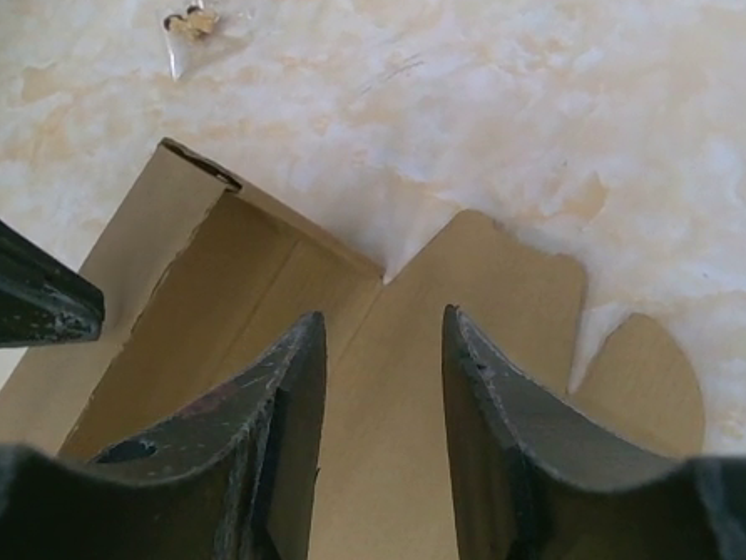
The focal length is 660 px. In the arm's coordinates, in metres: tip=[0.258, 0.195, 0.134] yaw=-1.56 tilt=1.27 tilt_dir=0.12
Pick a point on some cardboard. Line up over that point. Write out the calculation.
Cardboard: at (243, 274)
Going straight down, the gripper lands at: (499, 394)
Gap right in the image ≈ -0.106 m
Gap up in the image ≈ 0.054 m
Image right, in the arm's axes = (cos(yaw), sin(yaw)) = (cos(-1.56), sin(-1.56)) = (0.011, -1.000)
Image up, in the arm's axes = (-sin(yaw), cos(yaw)) = (1.000, 0.011)
Move = gap right * image right + gap up * image up = -0.106 * (0.011, -1.000) + 0.054 * (1.000, 0.011) = (0.053, 0.107) m
Target = tip + move = (0.258, 0.195) + (0.053, 0.107) = (0.311, 0.302) m
Distance to move = sqrt(0.053^2 + 0.107^2) = 0.119 m
Already lined up (within 0.02 m)? 0.119 >= 0.02, so no
